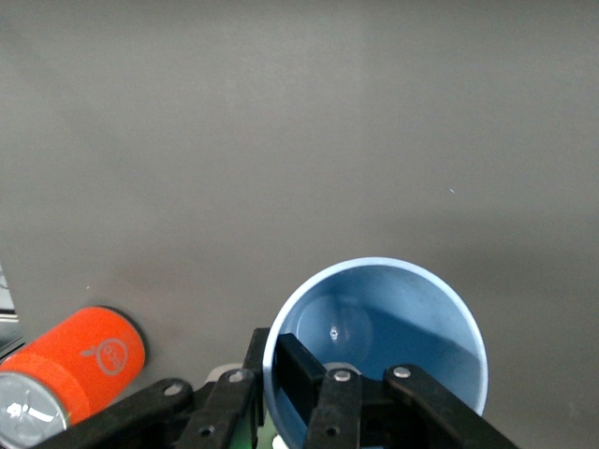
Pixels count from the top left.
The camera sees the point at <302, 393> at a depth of 0.110 meters.
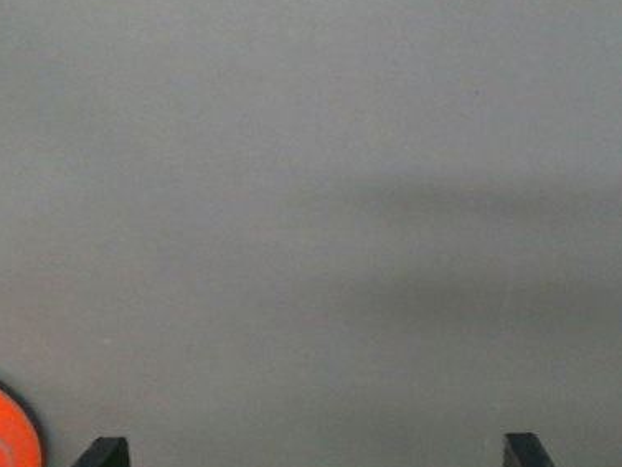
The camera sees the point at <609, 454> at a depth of 0.634 meters.
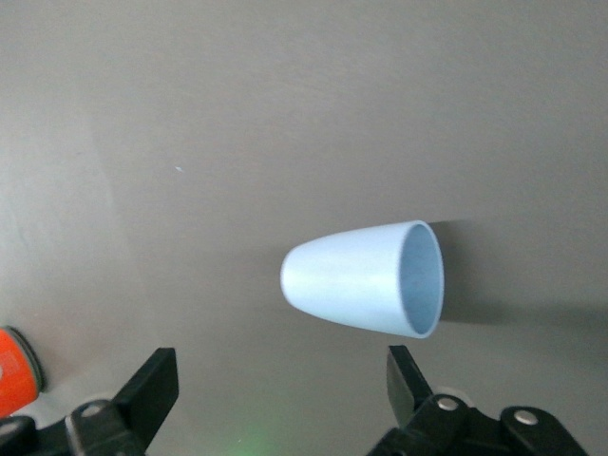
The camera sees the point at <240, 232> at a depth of 0.369 meters.
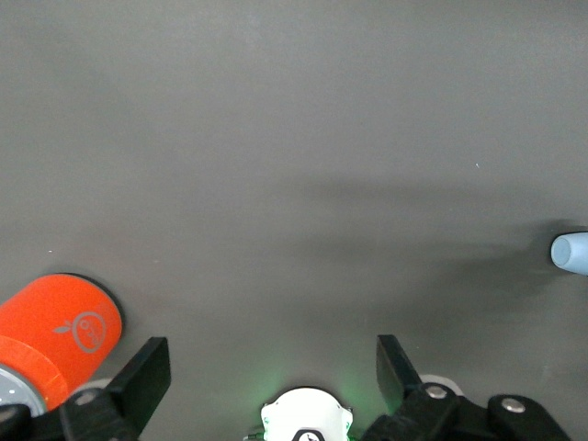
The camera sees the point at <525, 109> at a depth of 0.512 meters.
